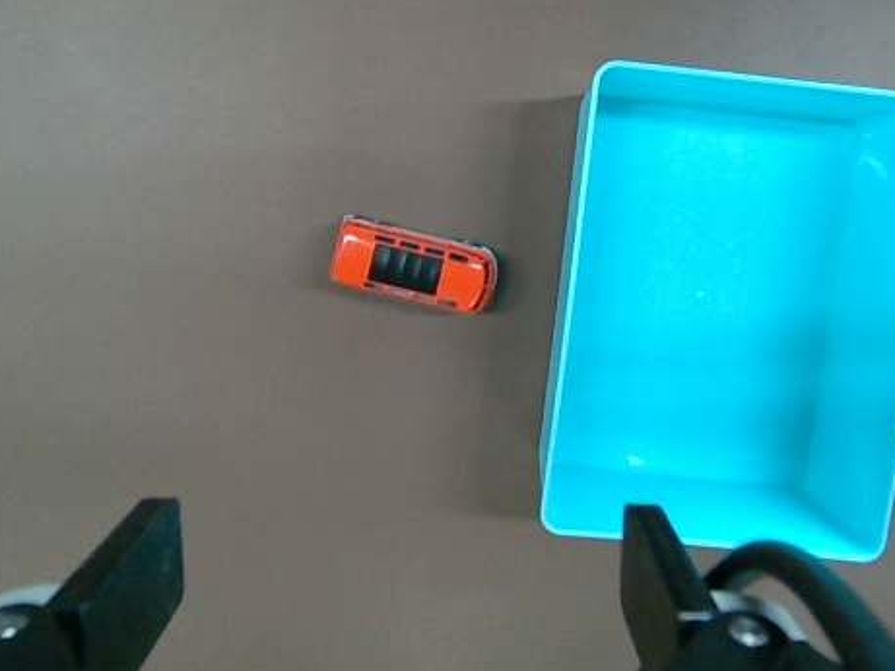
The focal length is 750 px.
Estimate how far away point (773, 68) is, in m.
0.577
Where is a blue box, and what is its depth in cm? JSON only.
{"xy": [752, 237], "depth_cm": 58.9}
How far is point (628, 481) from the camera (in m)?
0.592
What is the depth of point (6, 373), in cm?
60.2
